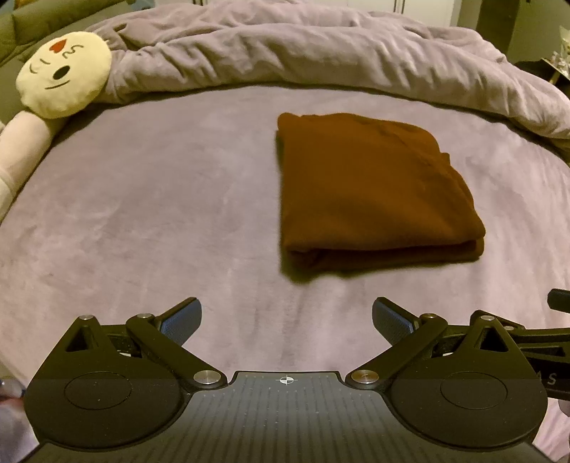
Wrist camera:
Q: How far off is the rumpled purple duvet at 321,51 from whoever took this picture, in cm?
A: Approximately 46 centimeters.
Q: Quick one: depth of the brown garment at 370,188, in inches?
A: Approximately 10 inches.
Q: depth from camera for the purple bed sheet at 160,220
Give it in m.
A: Approximately 0.31 meters.
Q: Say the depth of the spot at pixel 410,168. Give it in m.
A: Approximately 0.28 meters.
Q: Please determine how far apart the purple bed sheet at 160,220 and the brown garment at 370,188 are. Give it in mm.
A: Approximately 248 millimeters.
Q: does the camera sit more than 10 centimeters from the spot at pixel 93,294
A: Yes.
